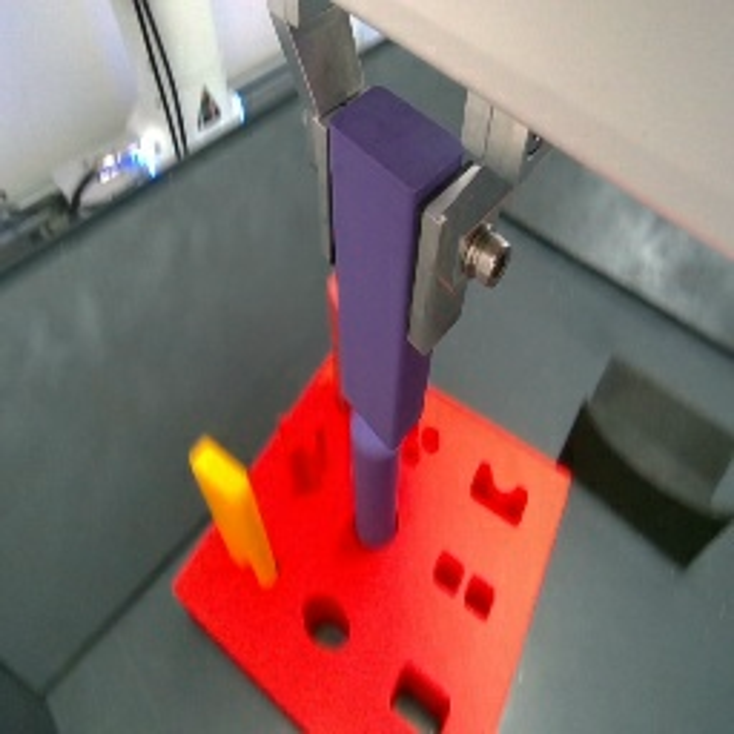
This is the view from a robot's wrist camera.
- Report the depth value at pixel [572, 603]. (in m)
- 0.370 m
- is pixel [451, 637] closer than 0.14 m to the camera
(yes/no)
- No
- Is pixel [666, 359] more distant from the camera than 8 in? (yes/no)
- Yes
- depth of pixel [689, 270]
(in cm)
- 51.2 cm
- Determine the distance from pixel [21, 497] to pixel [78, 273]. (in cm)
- 13.5 cm
